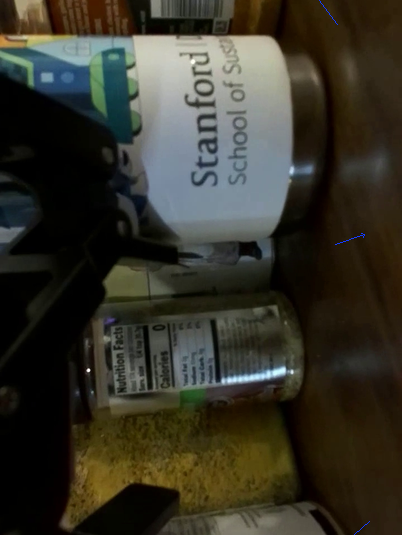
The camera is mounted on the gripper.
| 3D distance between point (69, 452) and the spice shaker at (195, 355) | 3.4 inches |
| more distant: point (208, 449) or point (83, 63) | point (208, 449) |
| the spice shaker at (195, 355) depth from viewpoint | 6.9 inches |
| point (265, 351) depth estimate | 7.1 inches |
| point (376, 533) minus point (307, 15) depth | -1.1 inches |
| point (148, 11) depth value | 7.0 inches |
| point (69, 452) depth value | 3.7 inches |
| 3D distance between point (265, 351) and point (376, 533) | 3.1 inches |
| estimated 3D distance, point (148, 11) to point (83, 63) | 2.5 inches |
